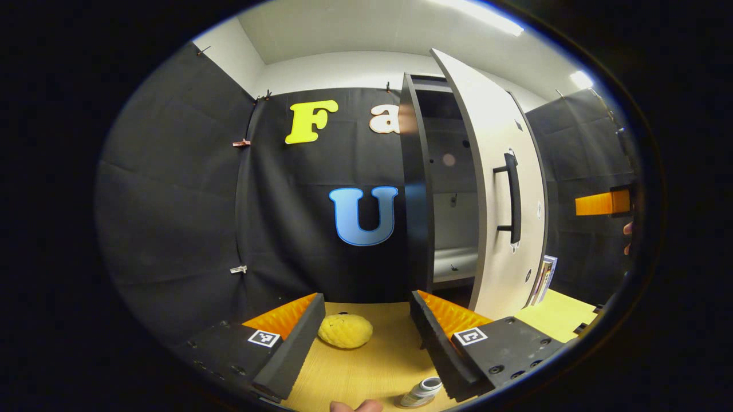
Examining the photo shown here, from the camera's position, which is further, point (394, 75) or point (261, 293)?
point (394, 75)

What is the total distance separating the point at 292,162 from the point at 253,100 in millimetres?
638

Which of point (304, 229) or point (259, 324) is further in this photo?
point (304, 229)

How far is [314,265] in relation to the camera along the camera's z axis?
81.4 centimetres

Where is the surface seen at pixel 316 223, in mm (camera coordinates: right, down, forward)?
(-229, 82, 821)

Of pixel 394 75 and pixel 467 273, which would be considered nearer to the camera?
pixel 467 273

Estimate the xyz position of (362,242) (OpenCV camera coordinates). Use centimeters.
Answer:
(-1.7, 18.2, 82.4)

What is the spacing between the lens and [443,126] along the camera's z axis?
0.681m

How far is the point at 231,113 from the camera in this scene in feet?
2.118

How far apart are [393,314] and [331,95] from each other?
1374 millimetres

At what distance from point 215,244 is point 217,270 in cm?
13.6

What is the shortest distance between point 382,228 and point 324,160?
0.459 m

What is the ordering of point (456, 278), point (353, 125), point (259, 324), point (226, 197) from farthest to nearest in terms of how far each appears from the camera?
point (353, 125) > point (226, 197) > point (456, 278) > point (259, 324)

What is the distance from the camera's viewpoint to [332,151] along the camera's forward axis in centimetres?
85.3

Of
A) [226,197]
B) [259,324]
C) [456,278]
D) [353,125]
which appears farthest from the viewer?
[353,125]

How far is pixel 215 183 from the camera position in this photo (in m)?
0.620

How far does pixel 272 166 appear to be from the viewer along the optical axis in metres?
0.829

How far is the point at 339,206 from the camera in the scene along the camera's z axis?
824 millimetres

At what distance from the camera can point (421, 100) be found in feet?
1.701

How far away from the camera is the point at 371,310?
726mm

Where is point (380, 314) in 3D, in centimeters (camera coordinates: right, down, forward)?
(6.3, 53.8, 68.5)

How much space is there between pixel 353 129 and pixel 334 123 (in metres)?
0.115

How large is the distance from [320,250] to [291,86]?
121.1cm
